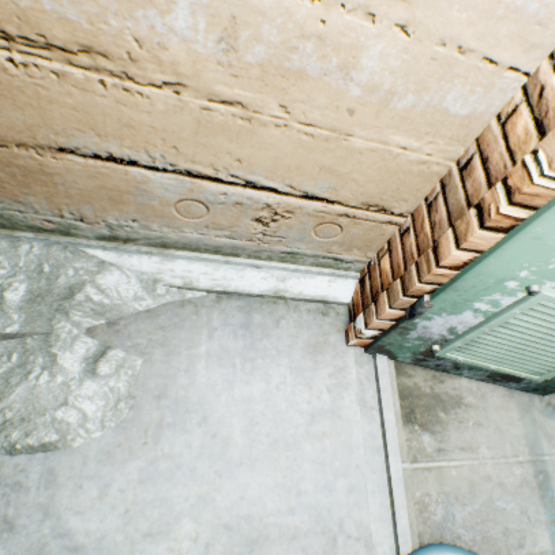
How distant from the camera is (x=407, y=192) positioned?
151cm

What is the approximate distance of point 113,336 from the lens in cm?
179

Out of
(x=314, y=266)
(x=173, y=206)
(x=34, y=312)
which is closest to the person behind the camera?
(x=173, y=206)

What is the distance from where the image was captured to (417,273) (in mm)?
1465

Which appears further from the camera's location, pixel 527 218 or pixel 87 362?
pixel 87 362

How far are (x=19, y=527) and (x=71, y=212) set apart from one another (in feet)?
3.34

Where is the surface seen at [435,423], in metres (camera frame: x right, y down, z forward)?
(0.75, 0.69, 1.94)

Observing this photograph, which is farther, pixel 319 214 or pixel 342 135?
pixel 319 214

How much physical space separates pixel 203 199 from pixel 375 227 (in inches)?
25.6

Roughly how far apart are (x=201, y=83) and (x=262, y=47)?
7.4 inches

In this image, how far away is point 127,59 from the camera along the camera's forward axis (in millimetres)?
1106

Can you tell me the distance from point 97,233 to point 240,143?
725 millimetres

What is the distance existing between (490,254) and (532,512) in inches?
56.5

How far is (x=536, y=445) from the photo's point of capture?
202 centimetres

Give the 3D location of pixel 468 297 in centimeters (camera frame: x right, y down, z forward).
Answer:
(68, 7, 145)

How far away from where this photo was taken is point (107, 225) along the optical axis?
169 cm

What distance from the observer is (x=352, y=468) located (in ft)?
5.75

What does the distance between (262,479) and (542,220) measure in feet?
4.36

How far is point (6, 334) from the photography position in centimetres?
171

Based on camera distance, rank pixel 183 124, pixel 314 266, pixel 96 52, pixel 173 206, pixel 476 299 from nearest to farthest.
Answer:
pixel 96 52
pixel 183 124
pixel 476 299
pixel 173 206
pixel 314 266

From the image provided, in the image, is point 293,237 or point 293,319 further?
point 293,319

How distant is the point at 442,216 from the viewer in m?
1.41

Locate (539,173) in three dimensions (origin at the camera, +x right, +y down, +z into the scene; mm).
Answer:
(630, -249, 981)
